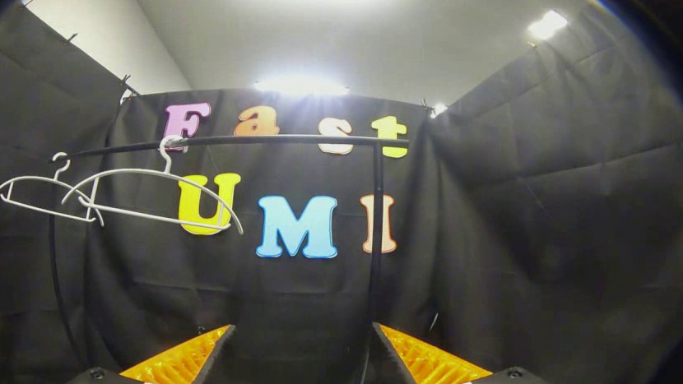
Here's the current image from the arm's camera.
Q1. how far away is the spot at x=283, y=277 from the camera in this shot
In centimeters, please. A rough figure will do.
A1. 102 cm

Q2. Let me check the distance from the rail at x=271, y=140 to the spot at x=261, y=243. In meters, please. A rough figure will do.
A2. 0.71 m

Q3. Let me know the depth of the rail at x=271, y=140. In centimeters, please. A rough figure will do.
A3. 46 cm

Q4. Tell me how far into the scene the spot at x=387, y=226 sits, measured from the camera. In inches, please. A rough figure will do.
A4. 46 in

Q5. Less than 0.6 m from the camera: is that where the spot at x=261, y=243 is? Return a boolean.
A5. false

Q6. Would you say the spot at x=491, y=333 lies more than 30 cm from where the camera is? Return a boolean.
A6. true

